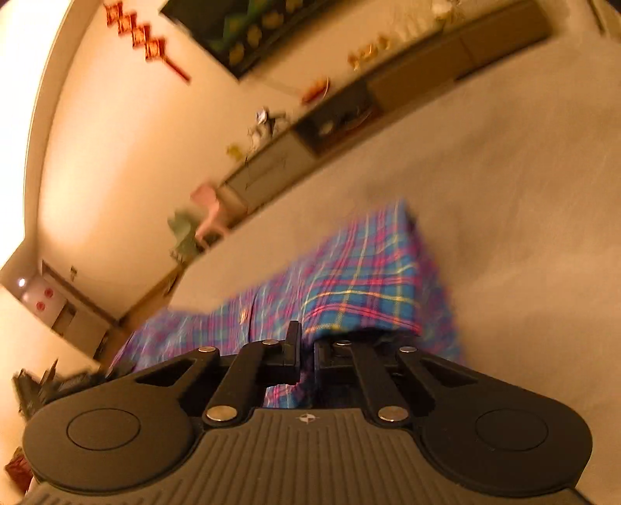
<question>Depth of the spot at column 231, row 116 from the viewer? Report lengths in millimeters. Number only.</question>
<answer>1690</answer>
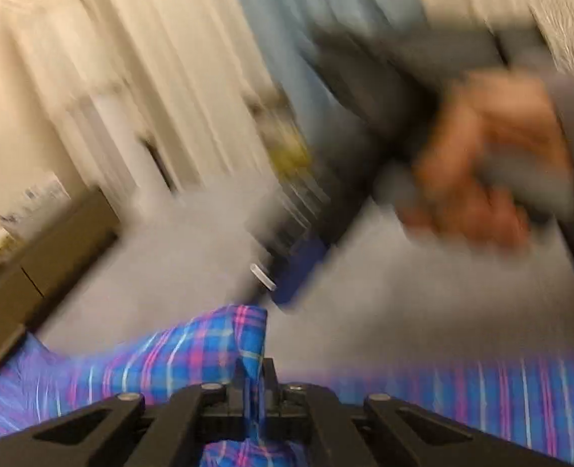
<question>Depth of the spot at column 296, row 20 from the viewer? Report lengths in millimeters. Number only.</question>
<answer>1514</answer>
